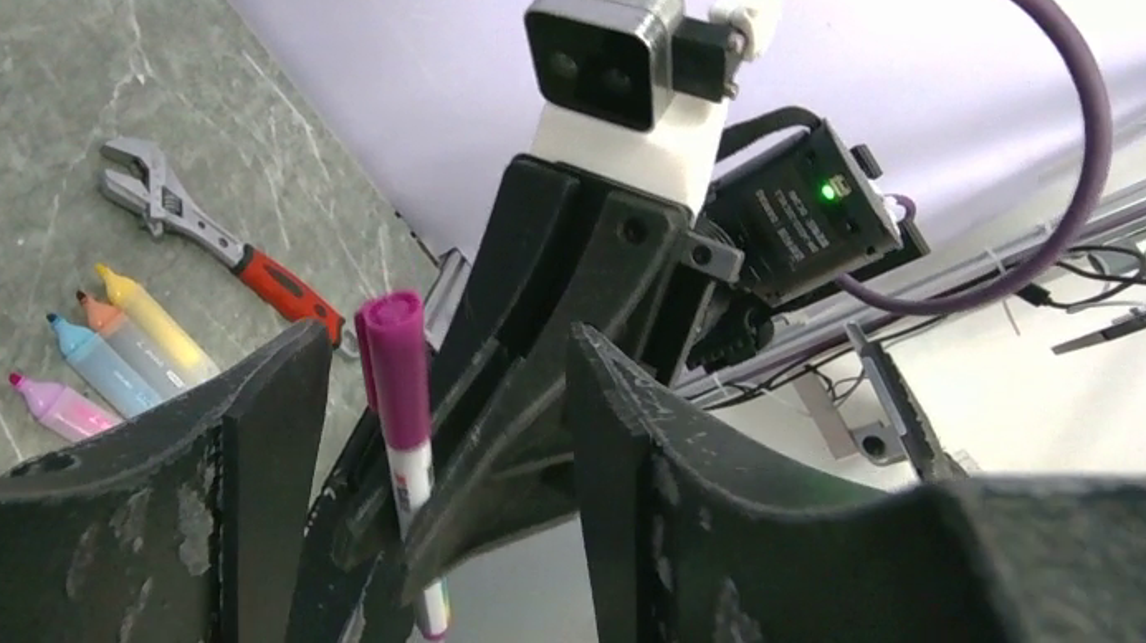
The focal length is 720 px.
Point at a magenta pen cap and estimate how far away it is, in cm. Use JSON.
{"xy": [392, 313], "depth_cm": 13.9}
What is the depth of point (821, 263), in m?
0.256
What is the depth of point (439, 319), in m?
0.753
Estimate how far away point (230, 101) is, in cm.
65.2
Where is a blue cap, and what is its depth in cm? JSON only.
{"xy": [76, 336], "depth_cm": 40.3}
